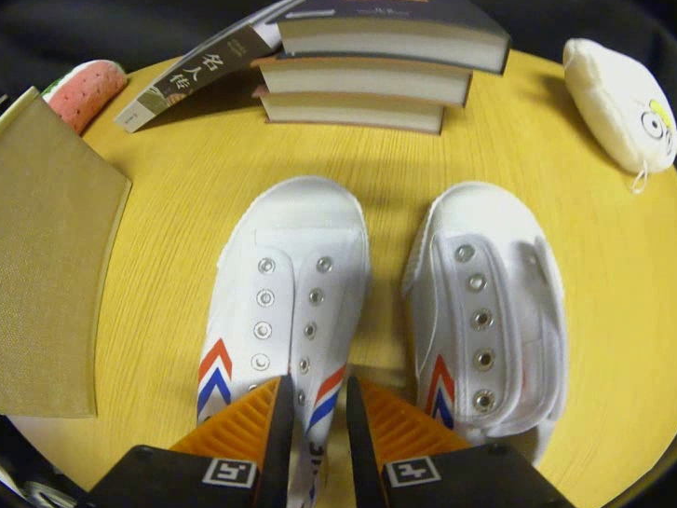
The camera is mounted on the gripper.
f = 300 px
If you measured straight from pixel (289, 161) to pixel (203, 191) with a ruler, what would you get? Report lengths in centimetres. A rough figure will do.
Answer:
8 centimetres.
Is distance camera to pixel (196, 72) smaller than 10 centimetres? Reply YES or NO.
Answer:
NO.
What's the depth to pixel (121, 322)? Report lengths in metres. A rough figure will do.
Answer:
0.21 metres.
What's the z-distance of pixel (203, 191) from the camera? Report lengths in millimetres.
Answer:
255 millimetres.
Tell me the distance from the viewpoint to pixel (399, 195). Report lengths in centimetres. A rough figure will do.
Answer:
23 centimetres.
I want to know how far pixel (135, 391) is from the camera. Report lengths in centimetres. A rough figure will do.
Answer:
18 centimetres.
